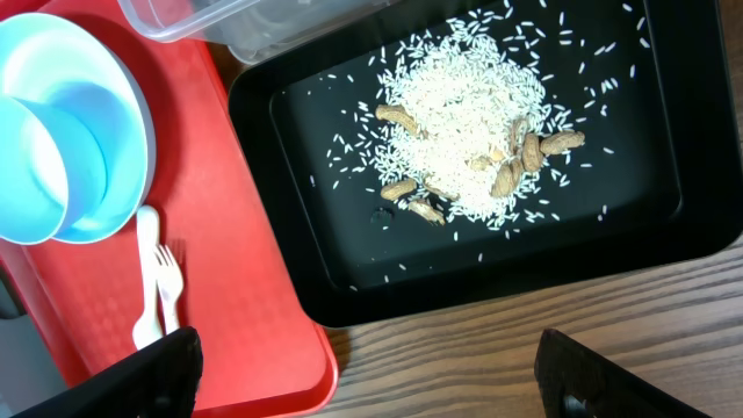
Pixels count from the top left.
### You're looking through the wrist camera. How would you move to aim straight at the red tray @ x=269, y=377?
89 millimeters to the left, 207 millimeters down

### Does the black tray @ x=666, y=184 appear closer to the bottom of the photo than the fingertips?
No

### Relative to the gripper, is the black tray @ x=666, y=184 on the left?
No

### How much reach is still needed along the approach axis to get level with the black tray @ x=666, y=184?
148 millimeters

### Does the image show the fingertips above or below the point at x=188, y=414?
Above

